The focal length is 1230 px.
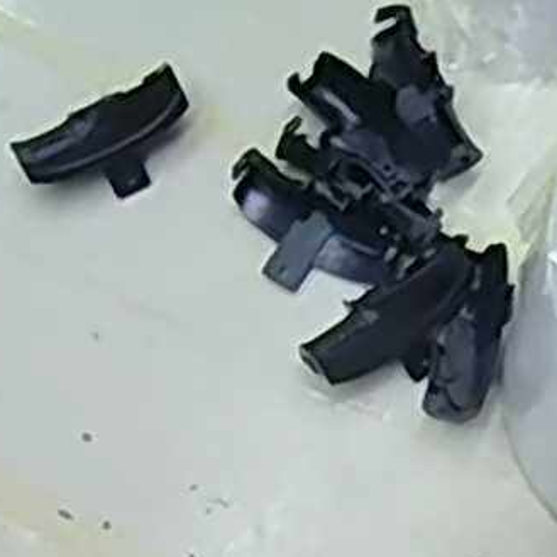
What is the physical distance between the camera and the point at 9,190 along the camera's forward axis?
291 mm

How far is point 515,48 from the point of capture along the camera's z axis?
11.69 inches

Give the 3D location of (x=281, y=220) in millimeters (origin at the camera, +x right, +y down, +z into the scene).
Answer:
(1, -13, 285)

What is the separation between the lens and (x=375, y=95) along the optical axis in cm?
28.9

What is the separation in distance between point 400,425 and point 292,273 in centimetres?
4.3

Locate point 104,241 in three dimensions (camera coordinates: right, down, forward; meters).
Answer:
(-0.040, -0.008, 0.286)

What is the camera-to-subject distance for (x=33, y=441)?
0.27 m

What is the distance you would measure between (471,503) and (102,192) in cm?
11.1

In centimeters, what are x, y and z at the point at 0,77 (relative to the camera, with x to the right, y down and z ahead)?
(-6.7, -4.8, 30.3)

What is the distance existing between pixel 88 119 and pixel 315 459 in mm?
94

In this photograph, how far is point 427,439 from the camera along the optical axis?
0.26m

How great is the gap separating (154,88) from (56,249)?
4.4 cm

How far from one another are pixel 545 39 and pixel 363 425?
10.4 cm

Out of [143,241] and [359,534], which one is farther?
[143,241]

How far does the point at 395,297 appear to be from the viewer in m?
0.27

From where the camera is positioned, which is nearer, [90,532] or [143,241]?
[90,532]

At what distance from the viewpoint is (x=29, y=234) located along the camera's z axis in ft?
0.94

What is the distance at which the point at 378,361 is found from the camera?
0.27m

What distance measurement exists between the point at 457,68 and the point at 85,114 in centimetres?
8.9

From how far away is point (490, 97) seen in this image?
0.29m

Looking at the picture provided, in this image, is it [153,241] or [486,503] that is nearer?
[486,503]
